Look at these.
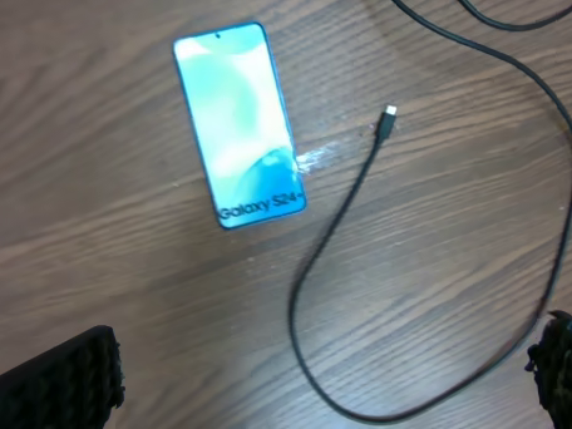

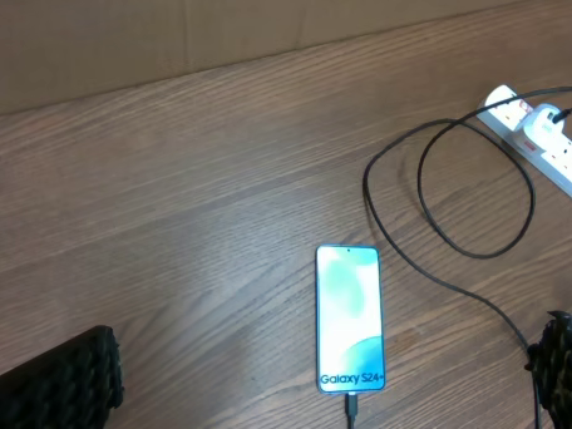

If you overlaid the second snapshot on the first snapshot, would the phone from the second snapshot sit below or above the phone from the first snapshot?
below

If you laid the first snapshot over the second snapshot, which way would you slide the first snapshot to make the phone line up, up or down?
down

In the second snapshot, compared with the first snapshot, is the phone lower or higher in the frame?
lower

